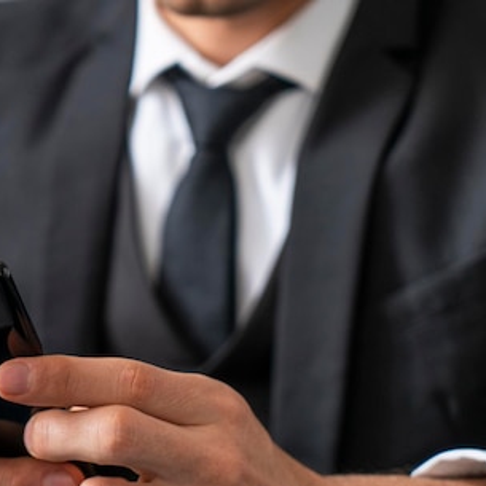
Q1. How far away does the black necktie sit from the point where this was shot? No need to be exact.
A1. The depth is 117 centimeters.

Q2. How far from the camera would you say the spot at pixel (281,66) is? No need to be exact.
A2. 118 centimeters from the camera.

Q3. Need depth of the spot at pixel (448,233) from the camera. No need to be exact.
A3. I'd estimate 112 centimeters.

